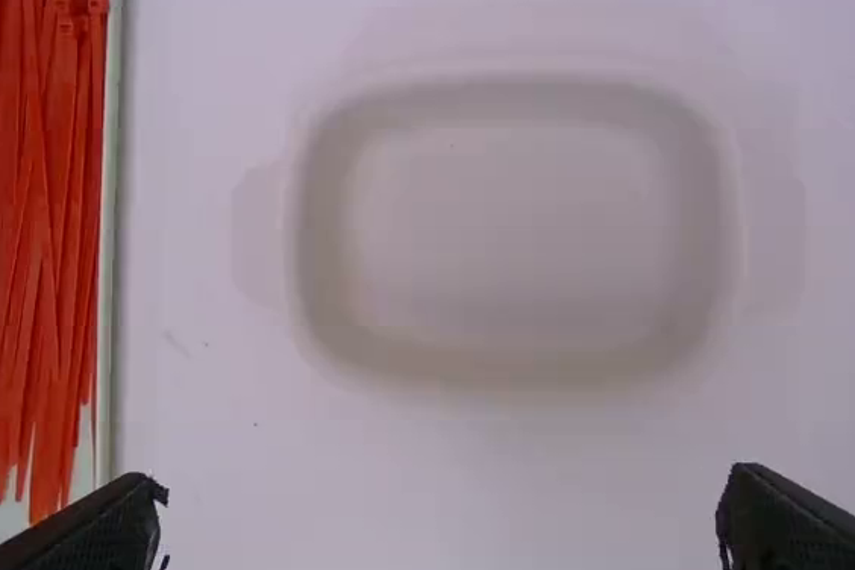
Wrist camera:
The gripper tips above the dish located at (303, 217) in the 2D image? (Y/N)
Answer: N.
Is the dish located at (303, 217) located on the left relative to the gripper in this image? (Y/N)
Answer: Y
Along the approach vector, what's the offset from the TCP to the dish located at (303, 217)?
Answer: Around 7.2in to go.
